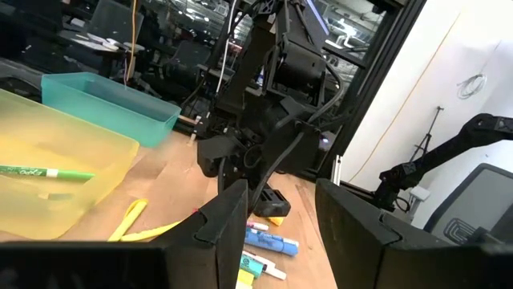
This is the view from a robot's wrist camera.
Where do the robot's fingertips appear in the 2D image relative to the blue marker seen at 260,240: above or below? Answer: Above
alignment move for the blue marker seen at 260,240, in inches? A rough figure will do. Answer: Left: 0 inches / down: 9 inches
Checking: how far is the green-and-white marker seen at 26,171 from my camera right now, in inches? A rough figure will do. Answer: ~13 inches
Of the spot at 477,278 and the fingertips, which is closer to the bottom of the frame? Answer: The spot at 477,278
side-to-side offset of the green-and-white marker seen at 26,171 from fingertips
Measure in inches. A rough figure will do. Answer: Left: 13 inches
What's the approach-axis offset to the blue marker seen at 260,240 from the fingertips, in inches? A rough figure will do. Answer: ~9 inches
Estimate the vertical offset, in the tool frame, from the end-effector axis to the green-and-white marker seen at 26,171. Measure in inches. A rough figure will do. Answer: Down: 4 inches
